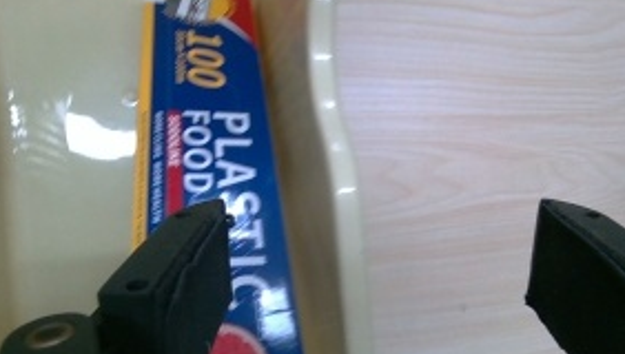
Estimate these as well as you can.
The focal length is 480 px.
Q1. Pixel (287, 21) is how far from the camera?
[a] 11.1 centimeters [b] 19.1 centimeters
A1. [b] 19.1 centimeters

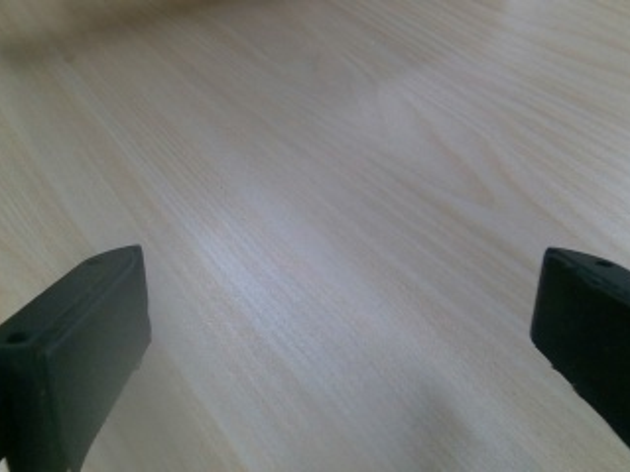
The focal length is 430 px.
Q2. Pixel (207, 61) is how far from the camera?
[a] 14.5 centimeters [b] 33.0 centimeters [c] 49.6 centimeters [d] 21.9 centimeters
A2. [d] 21.9 centimeters

